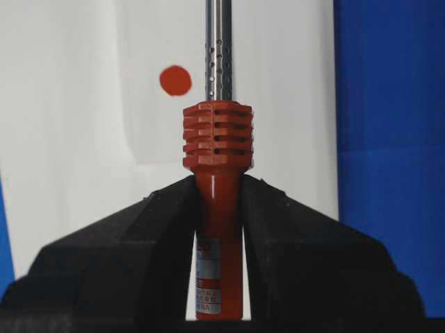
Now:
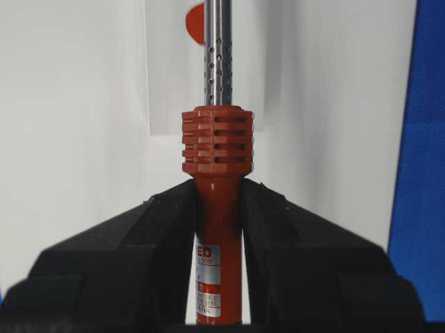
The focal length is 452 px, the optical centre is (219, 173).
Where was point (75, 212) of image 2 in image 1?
hidden
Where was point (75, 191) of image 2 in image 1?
[80, 218]
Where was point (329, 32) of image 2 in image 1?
[274, 88]
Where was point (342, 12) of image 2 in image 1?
[282, 73]
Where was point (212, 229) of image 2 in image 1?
moved
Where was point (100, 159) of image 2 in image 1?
[100, 192]
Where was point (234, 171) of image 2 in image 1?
moved
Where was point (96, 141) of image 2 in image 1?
[97, 177]
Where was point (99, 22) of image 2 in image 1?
[98, 87]
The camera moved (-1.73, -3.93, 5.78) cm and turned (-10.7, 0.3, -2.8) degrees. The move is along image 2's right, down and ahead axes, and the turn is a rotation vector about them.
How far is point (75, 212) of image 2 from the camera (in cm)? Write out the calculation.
In image 1: hidden, so can't triangulate
Estimated depth ≈ 23.8 cm
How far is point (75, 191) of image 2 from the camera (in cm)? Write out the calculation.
In image 1: (80, 218)
Lens distortion: small
Corrected for the turn = (80, 218) rotated by (10.7, -0.3, 2.8) degrees = (77, 126)
Shift in y = 126 − 191 = -65 px
Pixels from centre = 126 − 173 = -47 px
Depth = (focal length × move down − pixels from centre × move ahead) / shift = (452 × (-3.93) − (-47) × 5.78) / (-65) = (-1776.36 − (-271.66)) / (-65) = -1504.7 / (-65) = 23.1 cm
